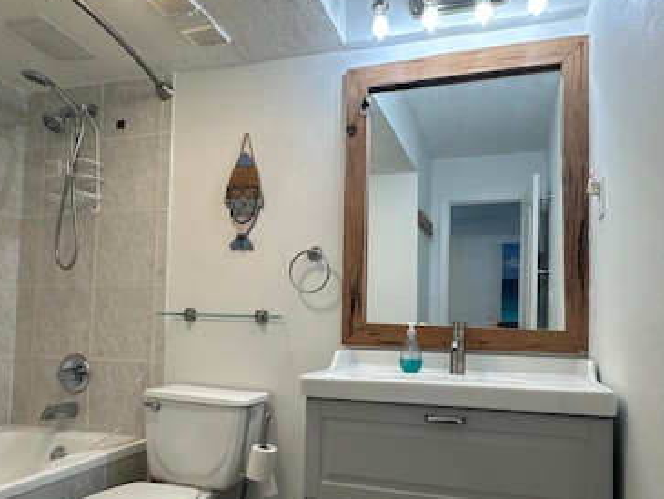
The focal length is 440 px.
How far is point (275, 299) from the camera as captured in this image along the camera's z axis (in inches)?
75.1

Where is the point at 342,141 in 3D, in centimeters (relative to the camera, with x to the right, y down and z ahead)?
(6, -42, 190)

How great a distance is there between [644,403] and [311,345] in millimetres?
1215

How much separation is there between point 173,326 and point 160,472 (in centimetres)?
63

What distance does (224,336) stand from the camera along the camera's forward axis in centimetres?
196

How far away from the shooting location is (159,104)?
2.27 meters

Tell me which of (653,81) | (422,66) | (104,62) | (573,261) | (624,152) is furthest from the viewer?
(104,62)

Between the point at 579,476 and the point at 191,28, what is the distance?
2.01 meters

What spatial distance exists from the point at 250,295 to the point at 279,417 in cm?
54

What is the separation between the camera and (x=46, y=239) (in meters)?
2.39

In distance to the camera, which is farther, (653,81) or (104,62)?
(104,62)

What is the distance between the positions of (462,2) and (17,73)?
2.09 metres

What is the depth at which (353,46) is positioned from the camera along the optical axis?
1.93 m

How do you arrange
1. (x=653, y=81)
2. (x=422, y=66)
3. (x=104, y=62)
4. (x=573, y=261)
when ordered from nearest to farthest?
(x=653, y=81) → (x=573, y=261) → (x=422, y=66) → (x=104, y=62)

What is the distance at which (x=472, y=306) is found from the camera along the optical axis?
1600 mm

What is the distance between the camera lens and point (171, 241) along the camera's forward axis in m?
2.13

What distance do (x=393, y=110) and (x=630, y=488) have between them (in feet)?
4.94

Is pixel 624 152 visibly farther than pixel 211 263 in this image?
No

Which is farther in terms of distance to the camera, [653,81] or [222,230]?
[222,230]

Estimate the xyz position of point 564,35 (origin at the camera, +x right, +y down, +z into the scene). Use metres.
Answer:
(0.85, -0.75, 1.65)

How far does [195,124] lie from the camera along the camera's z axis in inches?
86.2

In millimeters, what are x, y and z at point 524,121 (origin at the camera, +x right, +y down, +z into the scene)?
(720, -457, 1657)

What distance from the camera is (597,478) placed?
0.97m
